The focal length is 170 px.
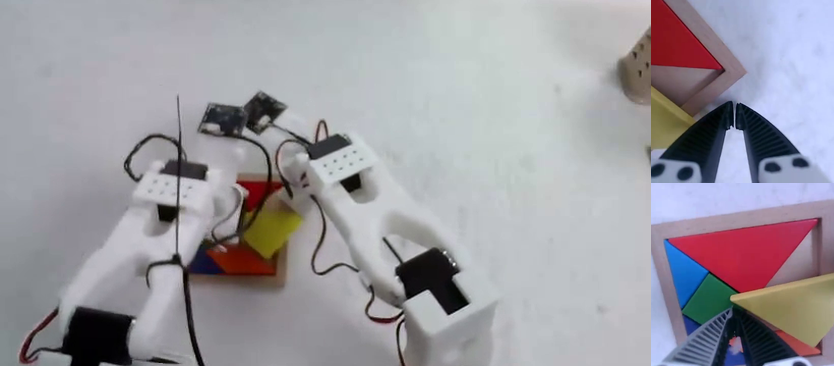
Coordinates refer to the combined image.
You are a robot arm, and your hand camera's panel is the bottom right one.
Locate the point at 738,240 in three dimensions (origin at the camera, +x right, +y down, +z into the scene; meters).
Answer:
(-0.003, -0.023, 0.116)

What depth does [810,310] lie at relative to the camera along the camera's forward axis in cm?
12.7

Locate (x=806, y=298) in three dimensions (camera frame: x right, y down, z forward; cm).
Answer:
(4.6, 1.7, 12.3)

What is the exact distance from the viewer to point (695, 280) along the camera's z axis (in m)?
0.126

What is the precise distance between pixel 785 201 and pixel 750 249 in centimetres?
3.7

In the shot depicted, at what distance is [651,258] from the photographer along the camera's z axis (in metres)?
0.121

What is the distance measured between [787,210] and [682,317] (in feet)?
0.359

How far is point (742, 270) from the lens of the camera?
0.124m

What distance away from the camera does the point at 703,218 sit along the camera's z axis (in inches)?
4.40

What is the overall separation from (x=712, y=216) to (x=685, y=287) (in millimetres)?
55

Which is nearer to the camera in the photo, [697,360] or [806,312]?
[697,360]

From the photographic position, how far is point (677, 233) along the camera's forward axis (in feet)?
0.379

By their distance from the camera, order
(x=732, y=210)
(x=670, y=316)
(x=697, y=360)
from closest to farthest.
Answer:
(x=697, y=360)
(x=732, y=210)
(x=670, y=316)

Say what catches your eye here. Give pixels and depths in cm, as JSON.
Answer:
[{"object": "yellow triangle", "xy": [796, 304], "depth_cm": 12.5}, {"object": "red triangle", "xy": [743, 255], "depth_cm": 12.0}, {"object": "tray", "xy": [739, 216], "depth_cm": 11.1}]

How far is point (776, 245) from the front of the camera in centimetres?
11.7

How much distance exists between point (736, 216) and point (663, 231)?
0.160 feet

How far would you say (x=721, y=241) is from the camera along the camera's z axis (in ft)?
0.384

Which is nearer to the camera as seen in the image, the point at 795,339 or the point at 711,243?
the point at 711,243
